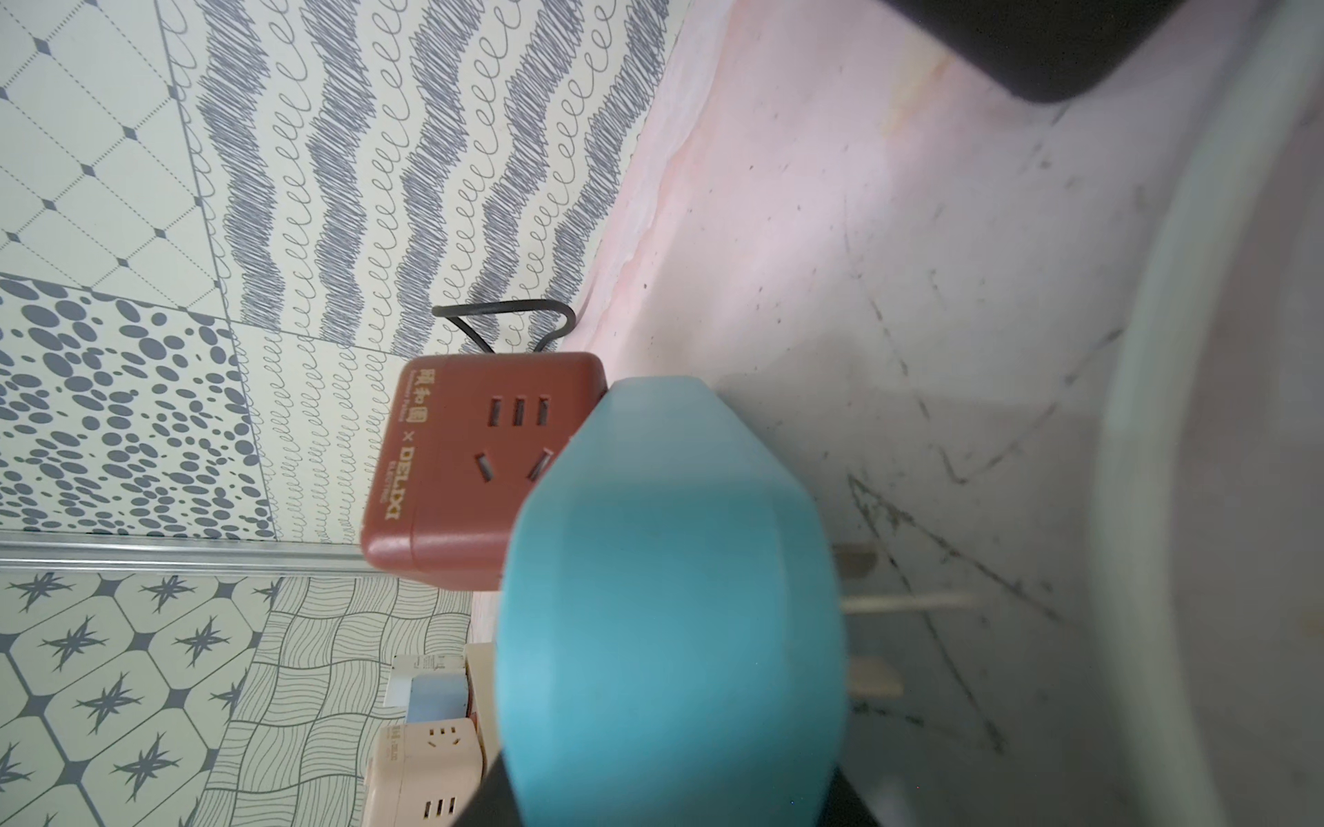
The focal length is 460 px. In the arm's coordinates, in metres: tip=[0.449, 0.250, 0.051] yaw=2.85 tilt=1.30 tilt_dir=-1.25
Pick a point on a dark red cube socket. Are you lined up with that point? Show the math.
Dark red cube socket: pixel (474, 466)
Going straight down, the gripper lands at: (811, 666)
Error right in the image ~ -0.018 m
Error up in the image ~ 0.040 m
Image right, in the arm's axes = (cos(yaw), sin(yaw)) = (cos(2.85), sin(2.85)) = (-0.958, 0.287)
Image up, in the arm's axes = (-sin(yaw), cos(yaw)) = (-0.287, -0.958)
Move = error right * image right + error up * image up = -0.018 * (-0.958, 0.287) + 0.040 * (-0.287, -0.958) = (0.006, -0.043) m
Target = tip + move = (0.449, 0.250) + (0.006, -0.043) = (0.455, 0.207) m
Length of the move = sqrt(0.006**2 + (-0.043)**2) = 0.043 m
Lined up (within 0.02 m)? 0.043 >= 0.02, so no
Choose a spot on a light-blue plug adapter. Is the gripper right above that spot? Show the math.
Light-blue plug adapter: pixel (438, 699)
Going straight down, the gripper lands at: (811, 666)
Error right in the image ~ -0.357 m
Error up in the image ~ -0.035 m
Image right, in the arm's axes = (cos(yaw), sin(yaw)) = (cos(2.85), sin(2.85)) = (-0.958, 0.287)
Image up, in the arm's axes = (-sin(yaw), cos(yaw)) = (-0.287, -0.958)
Move = error right * image right + error up * image up = -0.357 * (-0.958, 0.287) + (-0.035) * (-0.287, -0.958) = (0.352, -0.069) m
Target = tip + move = (0.449, 0.250) + (0.352, -0.069) = (0.801, 0.181) m
Length of the move = sqrt(0.352**2 + (-0.069)**2) = 0.359 m
Lined up (within 0.02 m)? 0.359 >= 0.02, so no
